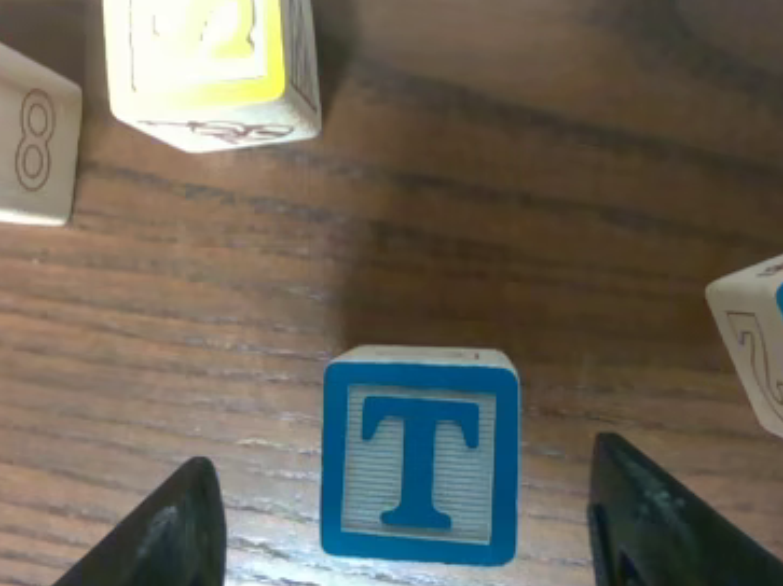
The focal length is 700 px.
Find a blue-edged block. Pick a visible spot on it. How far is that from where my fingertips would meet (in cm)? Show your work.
Where the fingertips would meet: pixel (383, 509), depth ≈ 9.5 cm
Blue-edged block: pixel (423, 403), depth ≈ 10.6 cm
Forward = object depth − fingertip depth = 10.6 − 9.5 = 1.1 cm
Right of the fingertips ≈ 0.6 cm
Down from the fingertips ≈ -1.2 cm
Distance = √(forward² + right² + down²) = √(1.1² + 0.6² + (-1.2)²) = 1.7 cm
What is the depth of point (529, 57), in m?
0.14
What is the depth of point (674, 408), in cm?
13.1
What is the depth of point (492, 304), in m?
0.14
